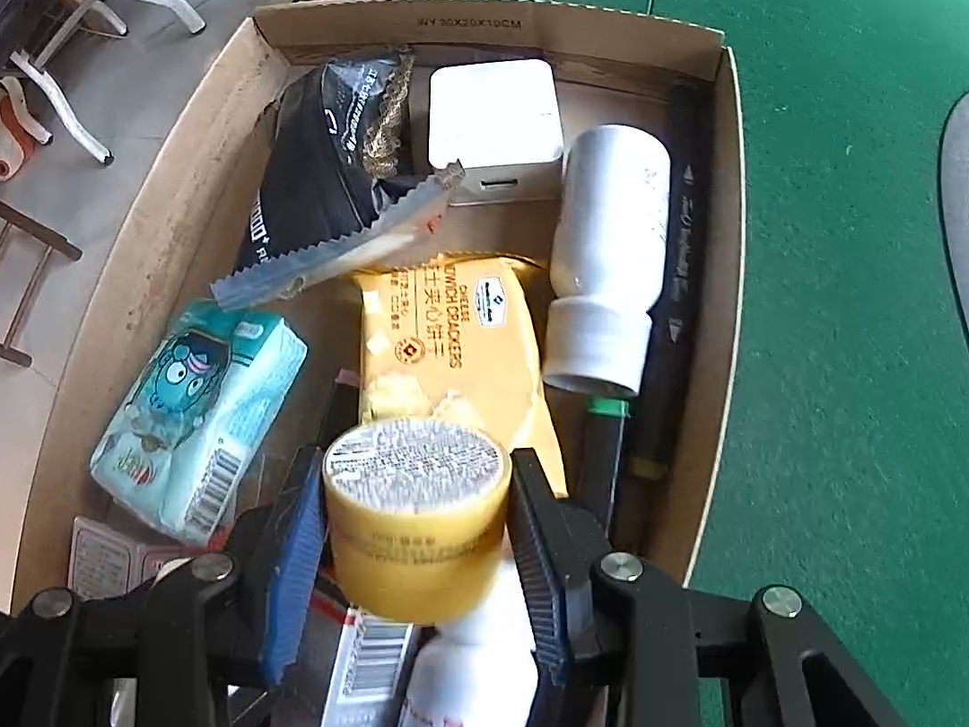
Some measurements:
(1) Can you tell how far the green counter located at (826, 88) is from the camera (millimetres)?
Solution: Around 178 millimetres.
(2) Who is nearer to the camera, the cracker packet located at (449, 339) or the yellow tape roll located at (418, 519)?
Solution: The yellow tape roll.
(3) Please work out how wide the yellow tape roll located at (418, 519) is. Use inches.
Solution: Around 1.4 inches.
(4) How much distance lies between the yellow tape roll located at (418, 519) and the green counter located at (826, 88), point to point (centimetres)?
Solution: Around 24.1 centimetres.
